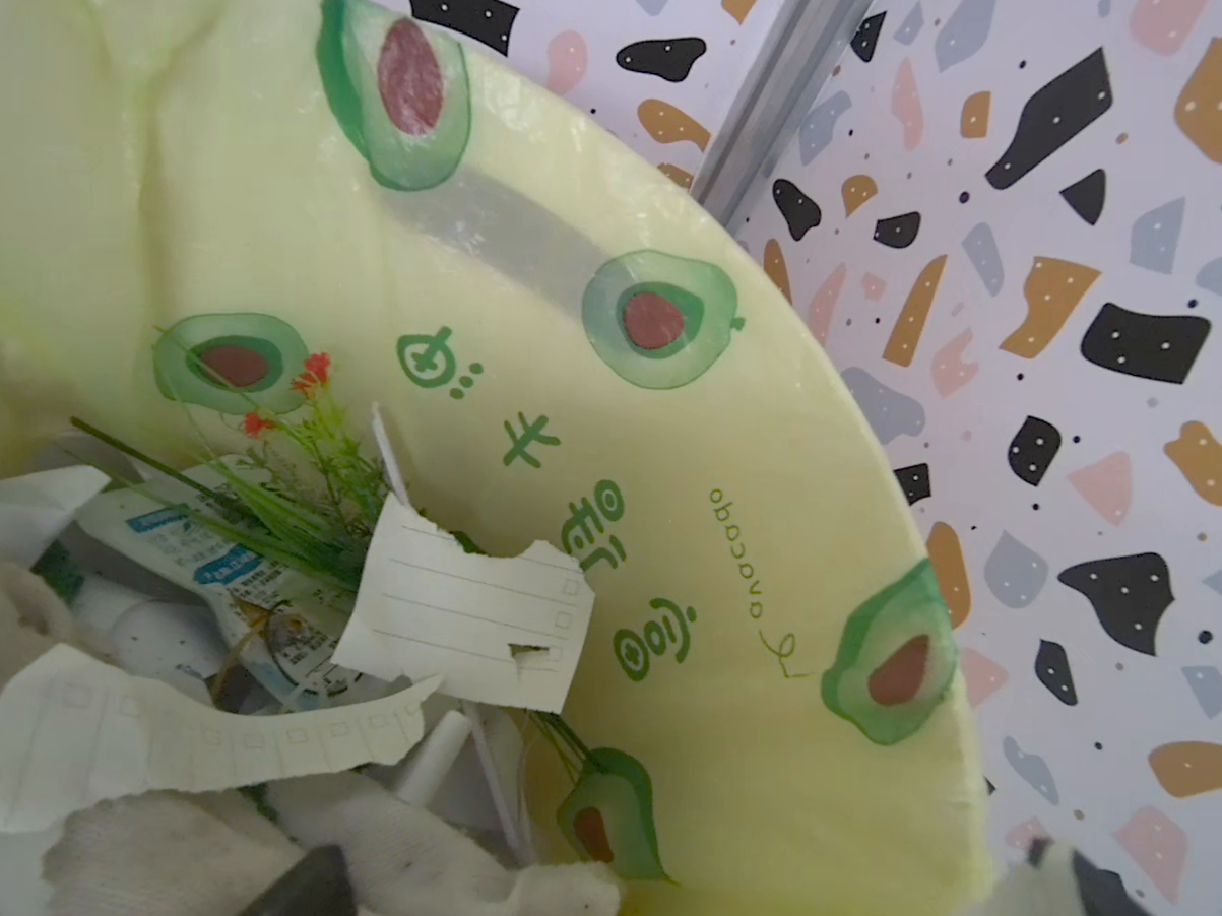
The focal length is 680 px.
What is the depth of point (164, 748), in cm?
14.6
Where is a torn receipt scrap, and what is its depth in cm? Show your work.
Position in the image: (479, 618)
Edge pixels: (361, 578), (581, 648)
Size in pixels = sqrt((581 - 361)**2 + (648 - 578)**2) = 231 px
Actual size ~ 6.7 cm
Distance = focal length * actual size / size in pixels = 680 * 6.7 / 231 = 19.7 cm
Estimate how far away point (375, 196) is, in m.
0.173
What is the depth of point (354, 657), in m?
0.198
